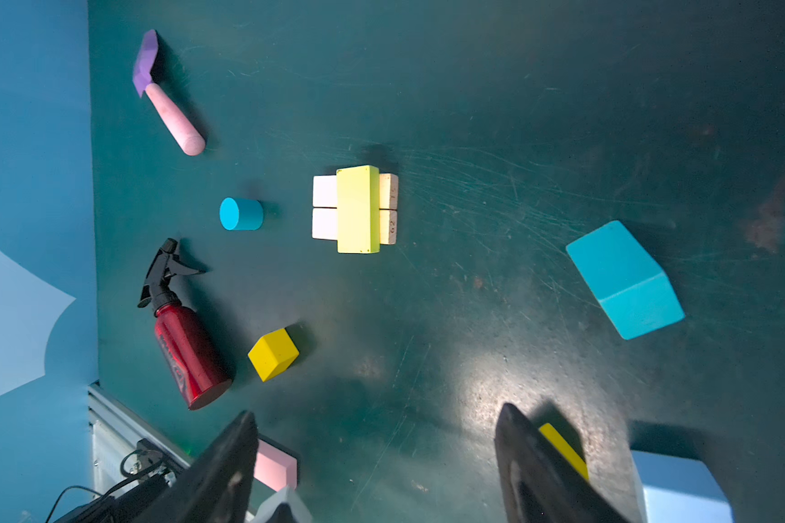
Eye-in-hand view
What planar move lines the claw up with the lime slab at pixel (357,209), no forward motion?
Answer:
0.006 metres to the left, 0.011 metres up.
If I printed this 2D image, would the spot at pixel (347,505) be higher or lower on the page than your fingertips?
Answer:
Lower.
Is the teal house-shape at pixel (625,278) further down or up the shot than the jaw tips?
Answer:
Up.
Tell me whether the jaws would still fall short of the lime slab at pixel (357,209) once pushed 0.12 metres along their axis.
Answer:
Yes.
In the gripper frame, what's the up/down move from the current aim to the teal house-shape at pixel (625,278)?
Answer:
0.006 metres up.
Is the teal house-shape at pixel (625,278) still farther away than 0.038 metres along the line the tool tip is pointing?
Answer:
Yes.
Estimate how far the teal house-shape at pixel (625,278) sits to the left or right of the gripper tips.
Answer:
0.130 metres to the right.
